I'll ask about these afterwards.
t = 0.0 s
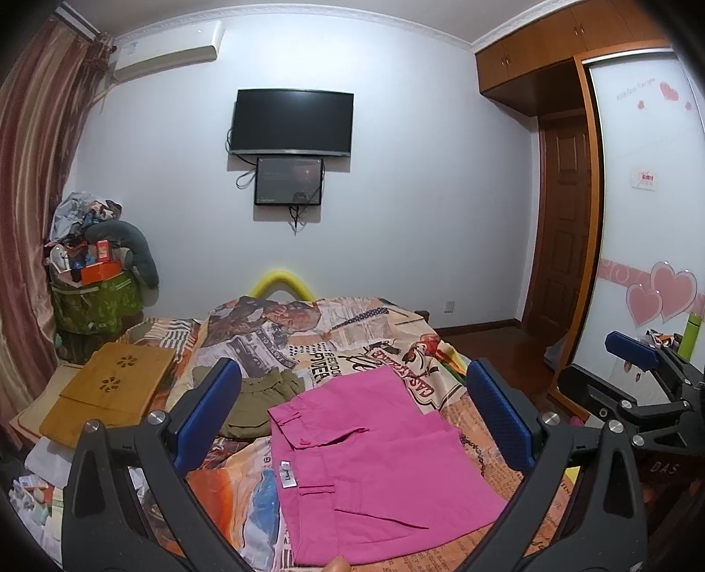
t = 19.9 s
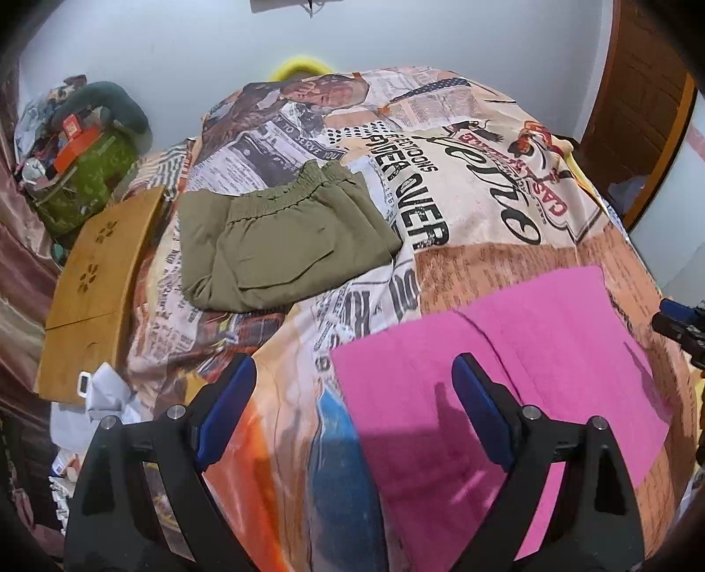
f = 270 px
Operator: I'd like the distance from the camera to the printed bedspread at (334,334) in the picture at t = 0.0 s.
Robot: 2.9 feet
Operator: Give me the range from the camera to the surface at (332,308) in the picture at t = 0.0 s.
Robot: 3.2 feet
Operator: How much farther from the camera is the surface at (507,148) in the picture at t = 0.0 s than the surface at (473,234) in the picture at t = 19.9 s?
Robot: 5.1 feet
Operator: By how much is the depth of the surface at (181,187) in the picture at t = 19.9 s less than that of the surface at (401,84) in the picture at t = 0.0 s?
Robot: 3.0 feet
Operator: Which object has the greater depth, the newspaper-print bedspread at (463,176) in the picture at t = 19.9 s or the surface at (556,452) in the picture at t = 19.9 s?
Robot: The newspaper-print bedspread at (463,176) in the picture at t = 19.9 s
